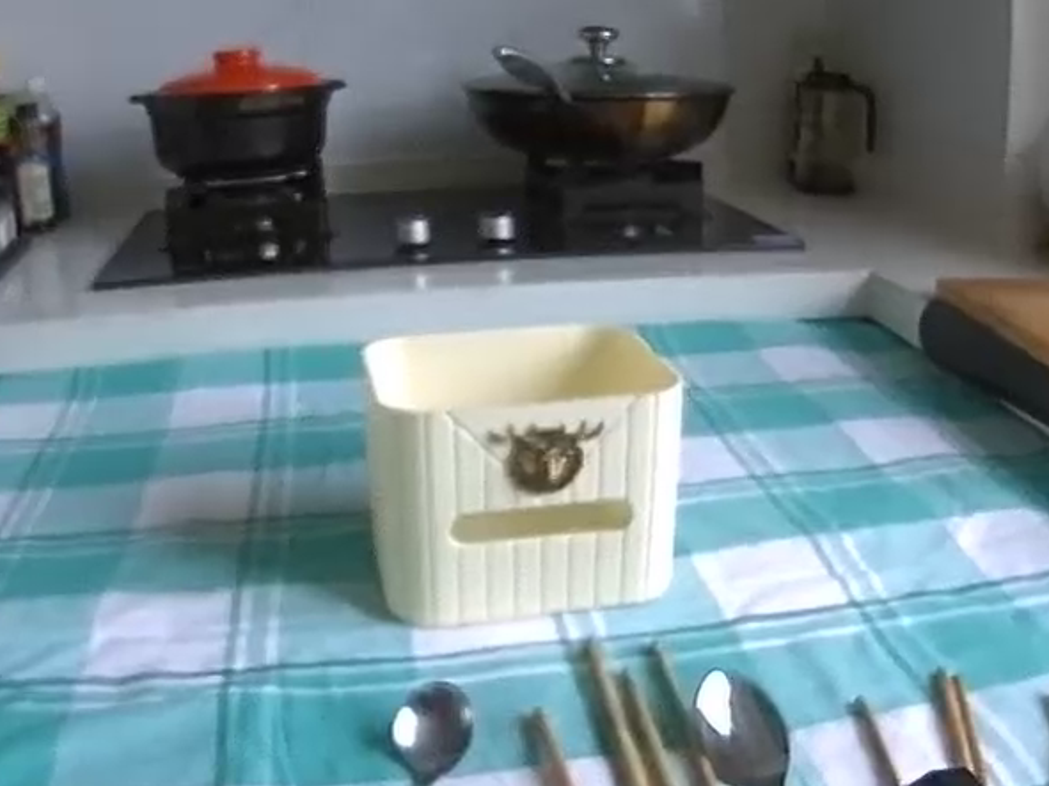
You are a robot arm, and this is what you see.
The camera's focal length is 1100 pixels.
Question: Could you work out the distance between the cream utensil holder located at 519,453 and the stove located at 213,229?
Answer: About 74.9 cm apart.

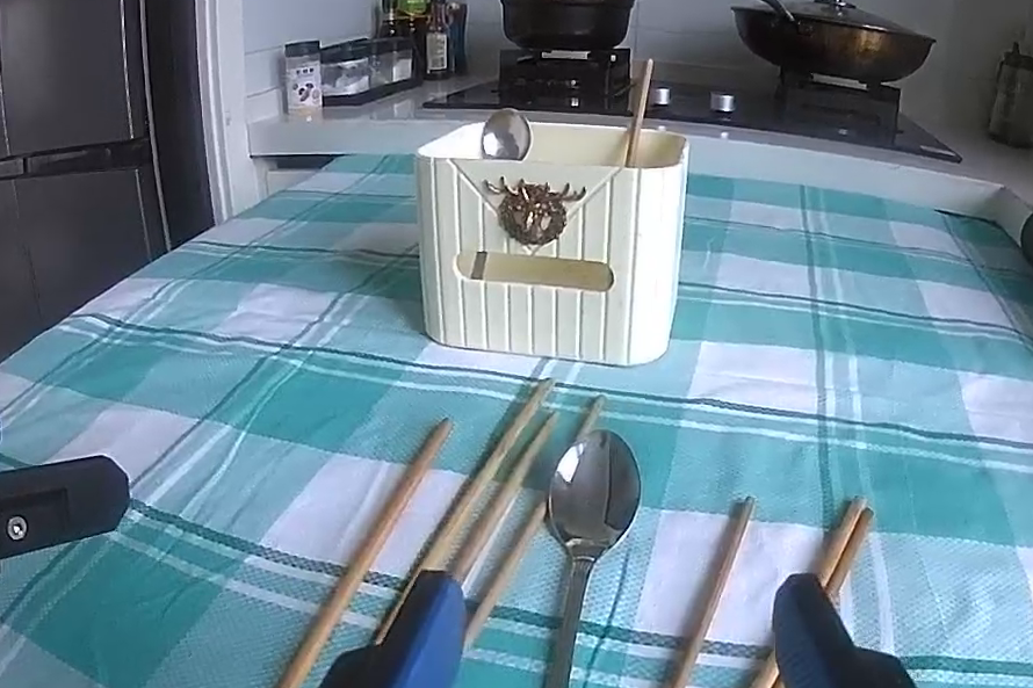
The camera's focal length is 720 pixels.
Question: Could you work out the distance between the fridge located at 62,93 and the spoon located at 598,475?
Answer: About 120.8 cm apart.

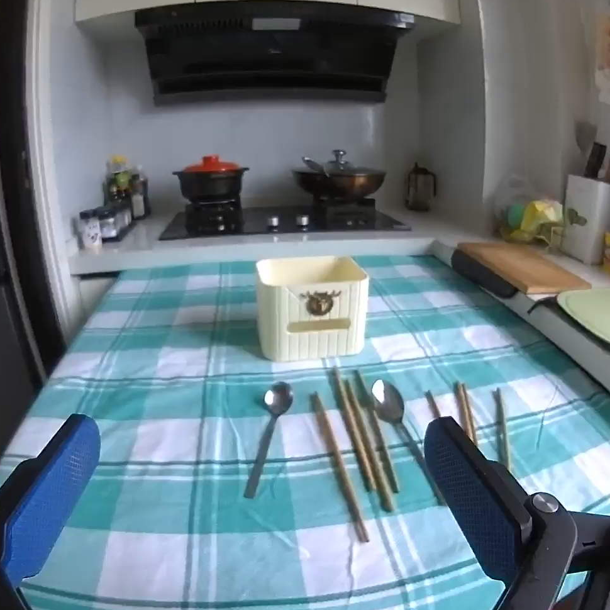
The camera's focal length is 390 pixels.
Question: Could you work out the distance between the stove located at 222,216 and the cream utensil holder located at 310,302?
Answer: About 74.9 cm apart.

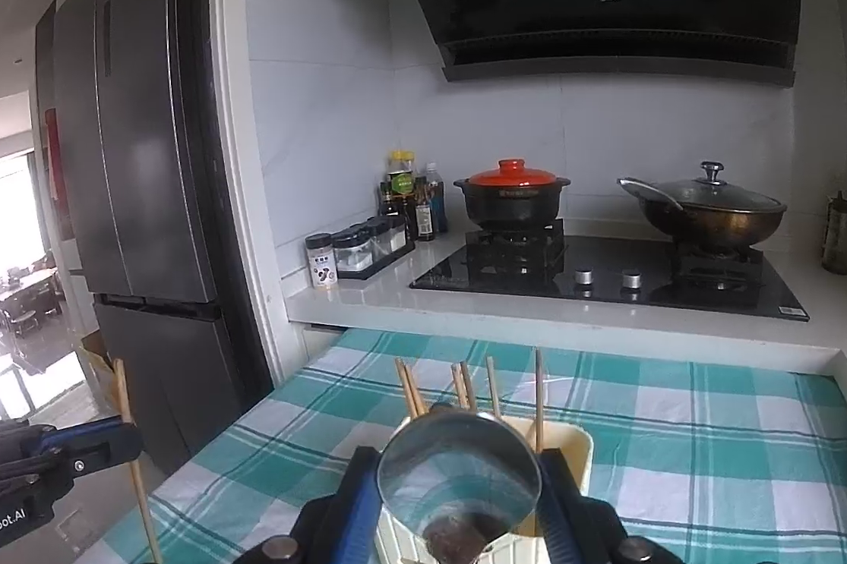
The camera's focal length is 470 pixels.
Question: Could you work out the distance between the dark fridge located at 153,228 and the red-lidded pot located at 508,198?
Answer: About 85.5 cm apart.

